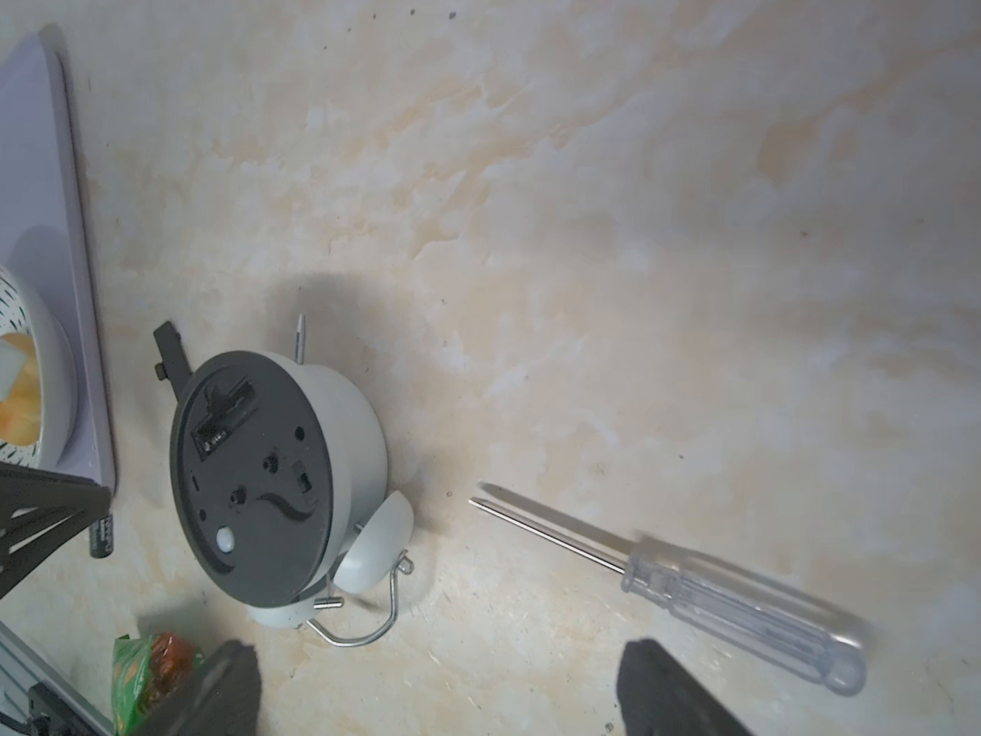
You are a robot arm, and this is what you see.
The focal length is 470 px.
<question>Tell the distance of the fingers tips to the alarm near (277, 476). Report lengths in cm. Number only.</question>
<answer>14.8</answer>
<question>How big is the sideways gap from the hand to the loose black cover near (168, 352), and which way? Report lengths in cm.</question>
<answer>20.4 left</answer>
<question>How far forward until the jaws are level with the loose black cover near (168, 352)? Report lengths in cm. Number only.</question>
<answer>24.6</answer>
